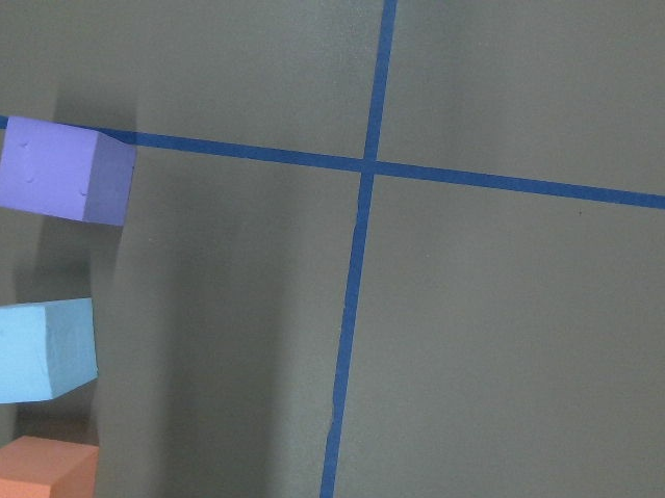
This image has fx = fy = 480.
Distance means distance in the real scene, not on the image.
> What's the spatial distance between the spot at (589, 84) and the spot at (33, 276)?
Approximately 450 mm.
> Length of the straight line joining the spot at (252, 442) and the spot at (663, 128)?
Approximately 394 mm.
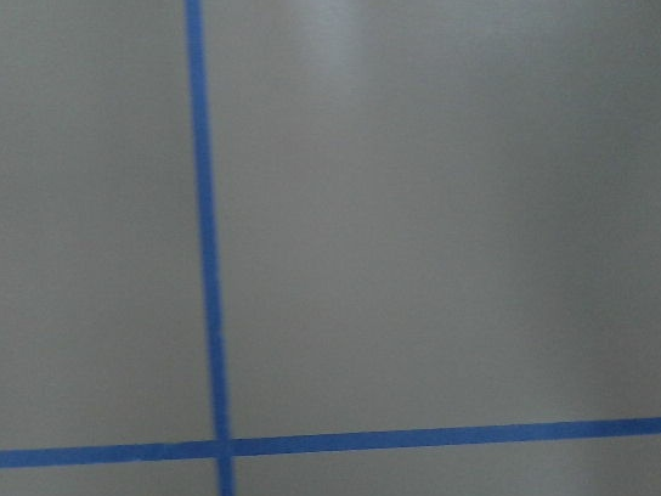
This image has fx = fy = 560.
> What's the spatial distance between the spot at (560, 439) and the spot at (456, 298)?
Approximately 105 mm.
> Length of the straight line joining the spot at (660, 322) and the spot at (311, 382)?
Approximately 217 mm.
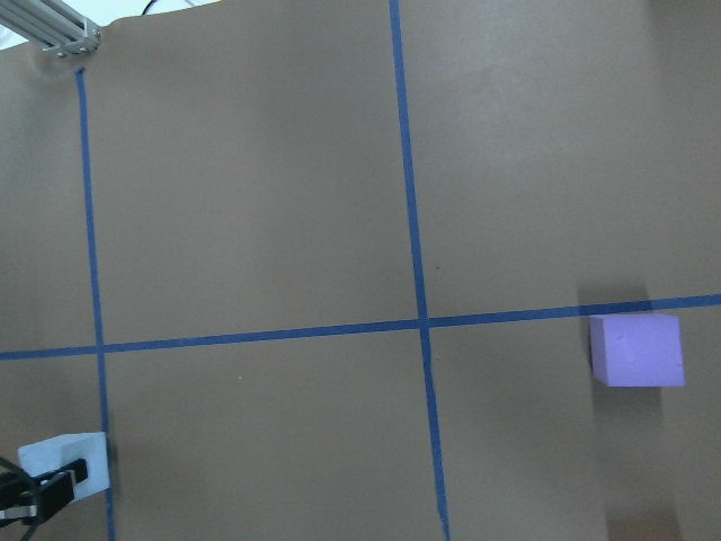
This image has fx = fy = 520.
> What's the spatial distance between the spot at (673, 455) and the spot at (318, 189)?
Approximately 449 mm.
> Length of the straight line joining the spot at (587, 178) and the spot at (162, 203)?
Approximately 487 mm.
